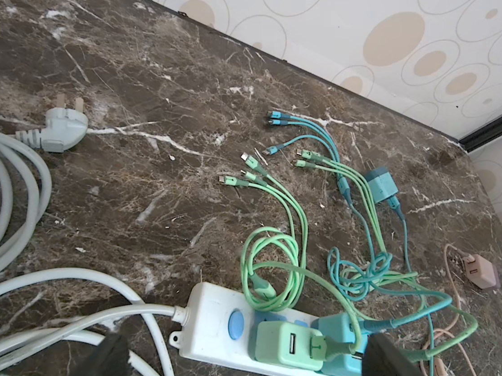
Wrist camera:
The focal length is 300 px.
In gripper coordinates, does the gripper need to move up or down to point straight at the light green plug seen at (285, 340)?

down

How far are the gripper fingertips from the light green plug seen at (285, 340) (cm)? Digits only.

13.5

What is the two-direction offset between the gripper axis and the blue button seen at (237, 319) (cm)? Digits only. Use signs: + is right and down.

(-0.3, 11.8)

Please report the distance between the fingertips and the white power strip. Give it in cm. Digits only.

15.2

